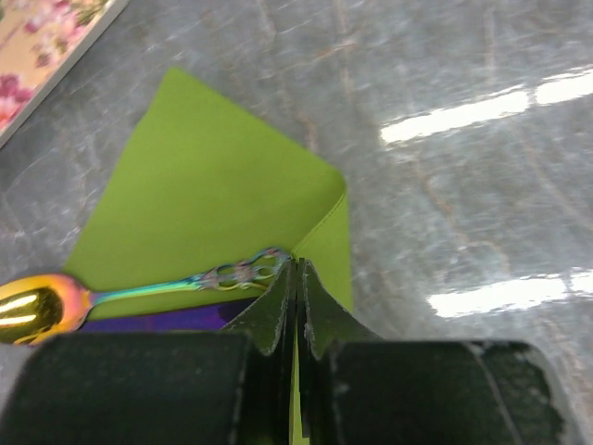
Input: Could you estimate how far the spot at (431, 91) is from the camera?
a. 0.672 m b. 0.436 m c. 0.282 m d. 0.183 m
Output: d
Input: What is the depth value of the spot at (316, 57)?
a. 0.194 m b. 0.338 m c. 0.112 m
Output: a
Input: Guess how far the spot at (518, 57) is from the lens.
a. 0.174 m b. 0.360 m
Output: a
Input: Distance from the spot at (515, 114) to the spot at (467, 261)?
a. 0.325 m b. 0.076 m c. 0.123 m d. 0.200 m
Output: b
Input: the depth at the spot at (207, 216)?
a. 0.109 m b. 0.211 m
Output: b
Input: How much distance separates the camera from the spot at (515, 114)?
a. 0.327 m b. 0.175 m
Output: b
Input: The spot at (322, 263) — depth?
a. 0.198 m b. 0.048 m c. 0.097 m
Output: a
